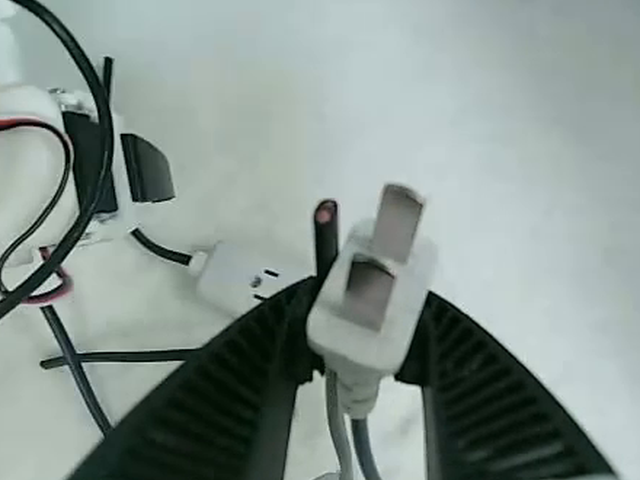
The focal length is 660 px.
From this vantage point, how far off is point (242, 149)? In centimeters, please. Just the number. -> 37.9
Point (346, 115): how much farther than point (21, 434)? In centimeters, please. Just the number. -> 6.0
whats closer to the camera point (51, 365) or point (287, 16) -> point (51, 365)
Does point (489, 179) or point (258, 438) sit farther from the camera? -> point (489, 179)
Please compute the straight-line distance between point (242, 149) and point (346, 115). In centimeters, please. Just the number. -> 6.4
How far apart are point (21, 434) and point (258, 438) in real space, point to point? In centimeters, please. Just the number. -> 27.0
